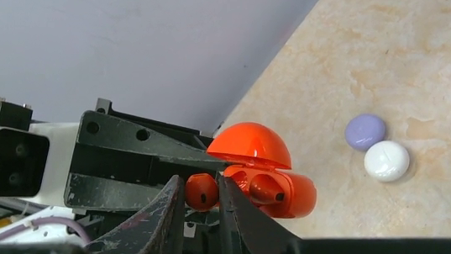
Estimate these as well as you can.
For a two-finger grasp, how wide is the lavender disc at <364, 132>? Roughly is fine. Answer in a sentence. The lavender disc at <364, 132> is roughly 50 millimeters across.
Give me the depth of the lavender disc at <364, 132>. Roughly is fine. Answer in a sentence. By my estimate, the lavender disc at <364, 132> is 411 millimeters from the camera.
Give the 3D distance separating the small orange earbud at <202, 193> and the white disc at <387, 161>. Roughly is fine. Answer in a sentence. The actual distance between the small orange earbud and the white disc at <387, 161> is close to 306 millimeters.
From where this photo was taken, how far away is the white disc at <387, 161>? Roughly is fine. Answer in a sentence. Measured from the camera, the white disc at <387, 161> is 374 millimeters away.
